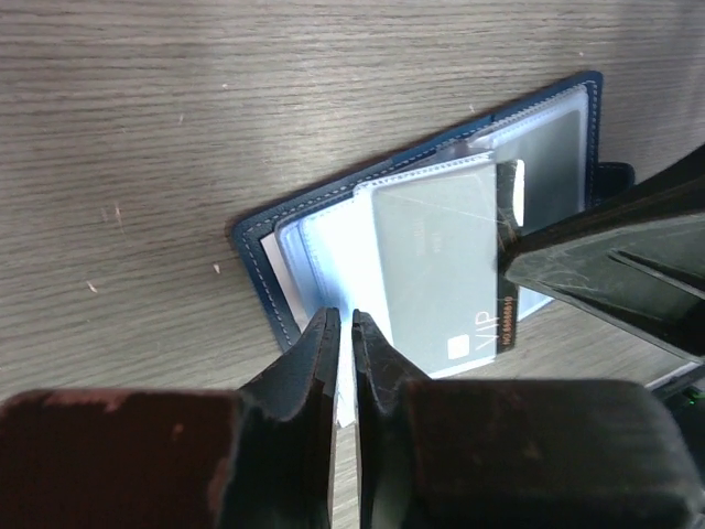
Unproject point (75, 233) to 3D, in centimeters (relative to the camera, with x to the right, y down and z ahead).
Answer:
(-7.3, -0.9, 11.3)

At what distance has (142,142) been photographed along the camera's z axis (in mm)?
112

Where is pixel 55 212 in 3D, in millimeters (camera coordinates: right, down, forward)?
(-76, -14, 109)

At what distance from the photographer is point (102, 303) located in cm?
12.3

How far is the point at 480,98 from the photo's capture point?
6.09 inches

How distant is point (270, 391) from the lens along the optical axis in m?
0.079

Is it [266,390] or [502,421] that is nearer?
[502,421]

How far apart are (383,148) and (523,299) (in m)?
0.097

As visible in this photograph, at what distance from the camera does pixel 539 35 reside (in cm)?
15.5

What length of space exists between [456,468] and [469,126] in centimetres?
14.4

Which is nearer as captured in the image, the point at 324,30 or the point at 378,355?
the point at 378,355

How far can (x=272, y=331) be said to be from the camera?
0.502ft

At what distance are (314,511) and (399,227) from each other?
0.320 feet

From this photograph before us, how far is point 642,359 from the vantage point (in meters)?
0.311

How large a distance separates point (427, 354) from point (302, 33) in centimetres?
12.1

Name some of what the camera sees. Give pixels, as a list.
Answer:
- clear sleeve (314, 248)

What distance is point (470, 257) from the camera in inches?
6.36
